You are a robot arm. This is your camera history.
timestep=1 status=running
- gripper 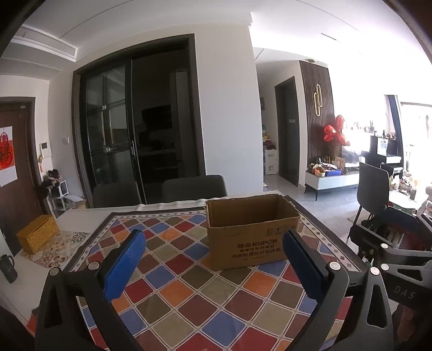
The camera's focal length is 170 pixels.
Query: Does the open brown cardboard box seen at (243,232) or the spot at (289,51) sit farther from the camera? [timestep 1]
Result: The spot at (289,51).
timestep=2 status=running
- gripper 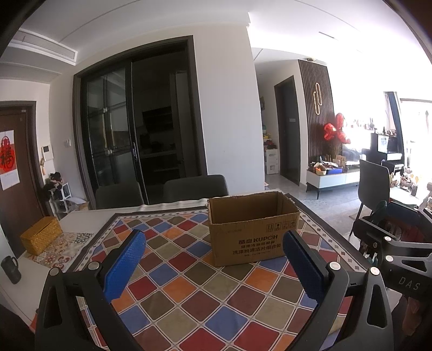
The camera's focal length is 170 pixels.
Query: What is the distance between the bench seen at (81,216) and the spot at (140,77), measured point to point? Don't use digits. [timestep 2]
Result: One hundred sixty-three centimetres.
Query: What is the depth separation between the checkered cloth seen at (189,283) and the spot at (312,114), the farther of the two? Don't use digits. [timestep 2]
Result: One hundred eighty-six centimetres.
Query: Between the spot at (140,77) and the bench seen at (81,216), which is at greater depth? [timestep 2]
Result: The spot at (140,77).
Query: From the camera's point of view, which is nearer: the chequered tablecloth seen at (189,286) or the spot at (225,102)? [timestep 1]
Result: The chequered tablecloth seen at (189,286).
